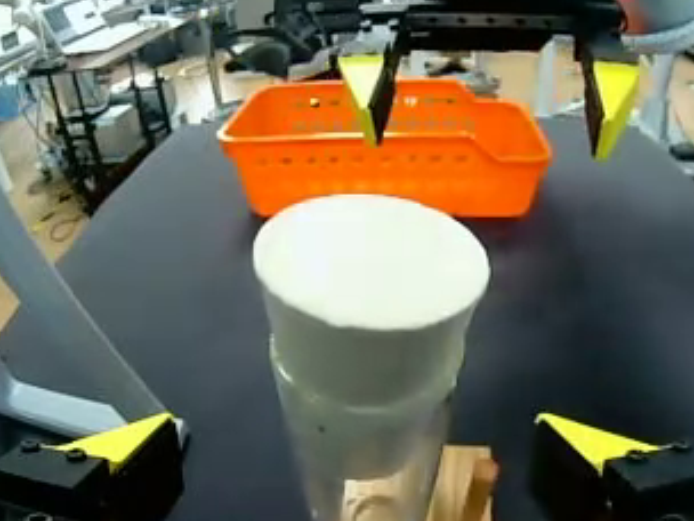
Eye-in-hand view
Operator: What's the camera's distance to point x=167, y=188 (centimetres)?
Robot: Around 52.6 cm
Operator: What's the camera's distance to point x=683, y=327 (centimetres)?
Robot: Around 30.0 cm
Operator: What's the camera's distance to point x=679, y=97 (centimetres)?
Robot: Around 285.6 cm
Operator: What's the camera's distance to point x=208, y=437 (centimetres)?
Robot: Around 27.1 cm
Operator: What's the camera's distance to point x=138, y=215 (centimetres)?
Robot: Around 48.3 cm
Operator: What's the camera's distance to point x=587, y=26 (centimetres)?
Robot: Around 19.7 cm
